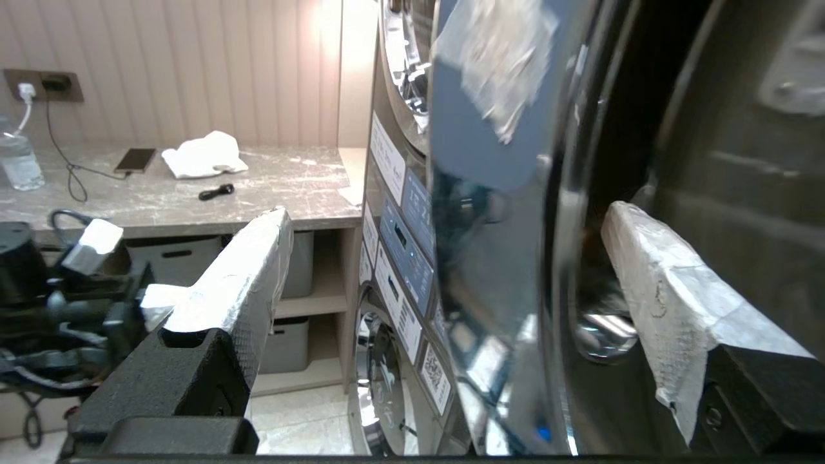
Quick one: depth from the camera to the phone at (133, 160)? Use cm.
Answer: 129.4 centimetres
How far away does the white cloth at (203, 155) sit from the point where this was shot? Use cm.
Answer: 126.5 centimetres
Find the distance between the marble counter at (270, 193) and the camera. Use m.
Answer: 1.260 metres
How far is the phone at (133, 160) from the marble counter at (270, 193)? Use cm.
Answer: 45.3 centimetres
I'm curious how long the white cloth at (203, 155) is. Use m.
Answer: 0.208 metres
